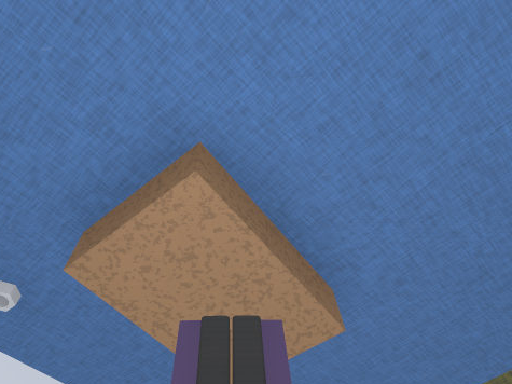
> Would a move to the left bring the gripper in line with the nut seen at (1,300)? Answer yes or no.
yes
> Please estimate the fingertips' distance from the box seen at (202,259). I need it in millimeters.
roughly 130 mm
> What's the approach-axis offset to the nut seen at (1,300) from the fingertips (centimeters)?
roughly 15.1 cm
